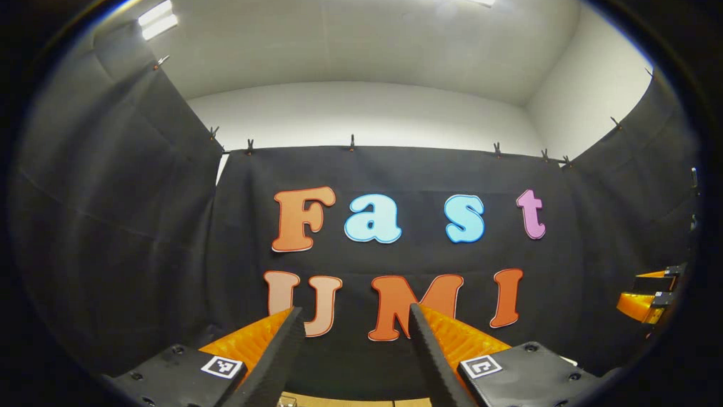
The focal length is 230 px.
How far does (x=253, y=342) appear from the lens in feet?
0.283

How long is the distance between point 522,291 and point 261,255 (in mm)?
923

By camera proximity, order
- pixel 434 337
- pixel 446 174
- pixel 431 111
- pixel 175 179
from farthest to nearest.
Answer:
1. pixel 431 111
2. pixel 446 174
3. pixel 175 179
4. pixel 434 337

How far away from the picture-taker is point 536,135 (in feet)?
4.728

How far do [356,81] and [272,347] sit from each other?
6.302 ft

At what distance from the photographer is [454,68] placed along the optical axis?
1.360 m

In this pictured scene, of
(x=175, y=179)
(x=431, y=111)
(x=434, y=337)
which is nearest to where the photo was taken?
(x=434, y=337)

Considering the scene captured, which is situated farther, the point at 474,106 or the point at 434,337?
the point at 474,106

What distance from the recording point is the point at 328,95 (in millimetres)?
1484

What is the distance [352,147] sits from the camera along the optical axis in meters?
0.846

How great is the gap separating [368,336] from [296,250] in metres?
0.386

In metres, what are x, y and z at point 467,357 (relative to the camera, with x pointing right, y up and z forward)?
(0.048, -0.077, 0.070)

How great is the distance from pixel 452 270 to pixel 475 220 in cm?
19.9

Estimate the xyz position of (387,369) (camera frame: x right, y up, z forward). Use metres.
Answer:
(0.096, -0.632, 0.561)

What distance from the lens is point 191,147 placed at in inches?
24.57

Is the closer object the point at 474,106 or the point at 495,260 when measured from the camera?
the point at 495,260

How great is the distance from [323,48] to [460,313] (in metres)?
1.877

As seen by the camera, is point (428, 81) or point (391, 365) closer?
point (391, 365)

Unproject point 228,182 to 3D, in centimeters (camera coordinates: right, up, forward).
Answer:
(-53.6, 10.0, 80.0)

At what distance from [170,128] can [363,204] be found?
0.715m

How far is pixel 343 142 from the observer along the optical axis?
87.0cm

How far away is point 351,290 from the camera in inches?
24.51

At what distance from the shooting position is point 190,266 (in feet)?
1.931
